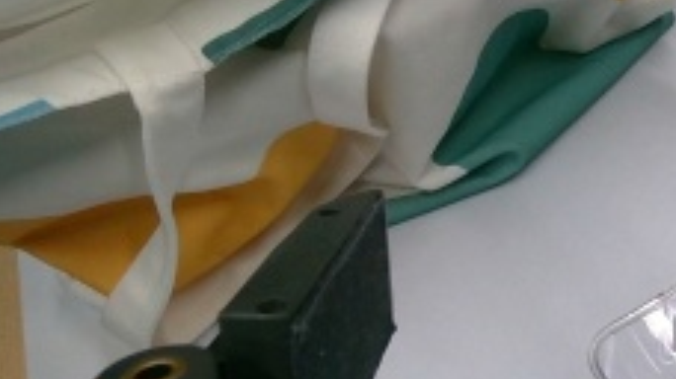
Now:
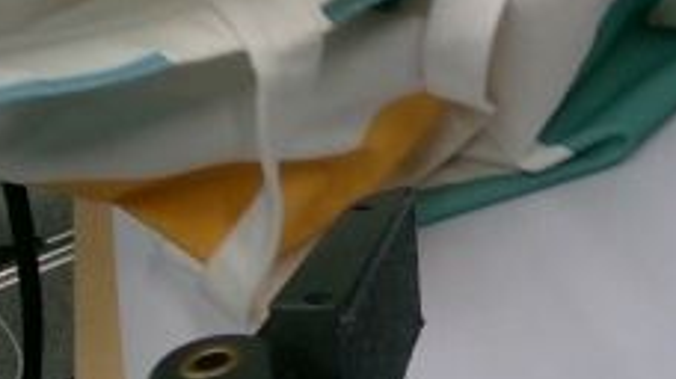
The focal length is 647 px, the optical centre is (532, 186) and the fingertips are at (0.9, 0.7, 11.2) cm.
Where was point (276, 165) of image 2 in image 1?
[170, 199]
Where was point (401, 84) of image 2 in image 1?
[292, 115]
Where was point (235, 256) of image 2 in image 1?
[137, 287]
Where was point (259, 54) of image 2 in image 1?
[141, 95]
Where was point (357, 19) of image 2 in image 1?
[236, 58]
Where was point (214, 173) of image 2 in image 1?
[114, 208]
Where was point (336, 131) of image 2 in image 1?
[232, 163]
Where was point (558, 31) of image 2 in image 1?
[436, 58]
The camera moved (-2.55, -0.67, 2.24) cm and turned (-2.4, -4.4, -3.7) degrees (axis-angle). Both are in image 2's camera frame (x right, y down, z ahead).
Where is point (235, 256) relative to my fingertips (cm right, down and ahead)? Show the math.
In image 1: (137, 287)
Lens distortion: small, but the parallax is too slight for a reliable depth
Depth by eye ≈ 22.2 cm
Right of the camera = (x - centre x) · depth / focal length = (235 - 532) · 22.2 / 647 = -10.2 cm
Down from the camera = (y - centre y) · depth / focal length = (256 - 186) · 22.2 / 647 = 2.4 cm
From the fingertips = (right, down, depth) - fingertips = (-10.2, 2.4, 22.2) - (0.9, 0.7, 11.2) = (-11.1, 1.7, 11.0) cm
If I closed now, would that point be between the fingertips? no
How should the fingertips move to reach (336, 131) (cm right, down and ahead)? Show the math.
In image 1: (232, 163)
Lens distortion: small
Without the rotation = (232, 163) rotated by (2.4, 4.4, 3.7) degrees = (292, 120)
Parallax in x = 292 - 336 = -44 px
Pixels from centre = 292 - 532 = -240 px
Depth = (focal length · move right - pixels from centre · move ahead) / parallax = (647 · (-2.55) - (-240) · 2.24) / (-44) = (-1649.85 - (-537.6)) / (-44) = -1112.25 / (-44) = 25.3 cm
Right of the camera = (x - centre x) · depth / focal length = (336 - 532) · 25.3 / 647 = -7.7 cm
Down from the camera = (y - centre y) · depth / focal length = (131 - 186) · 25.3 / 647 = -2.2 cm
From the fingertips = (right, down, depth) - fingertips = (-7.7, -2.2, 25.3) - (0.9, 0.7, 11.2) = (-8.6, -2.9, 14.1) cm
If I closed now, would that point be between the fingertips? no
